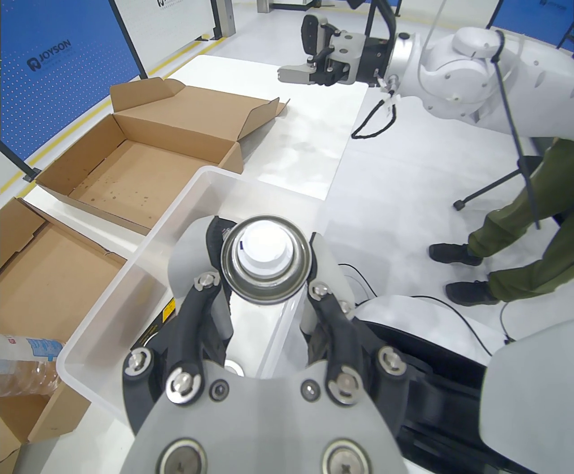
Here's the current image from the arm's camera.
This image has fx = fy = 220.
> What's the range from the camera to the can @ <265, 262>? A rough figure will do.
10 centimeters
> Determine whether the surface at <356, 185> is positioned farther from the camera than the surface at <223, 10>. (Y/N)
N
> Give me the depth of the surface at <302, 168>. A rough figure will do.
45 centimeters
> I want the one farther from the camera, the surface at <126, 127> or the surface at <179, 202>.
the surface at <126, 127>
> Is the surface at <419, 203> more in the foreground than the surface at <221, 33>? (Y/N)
Y
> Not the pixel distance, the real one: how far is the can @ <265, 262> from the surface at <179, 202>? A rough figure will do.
23 centimeters
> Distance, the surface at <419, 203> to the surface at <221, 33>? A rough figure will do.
359 centimeters
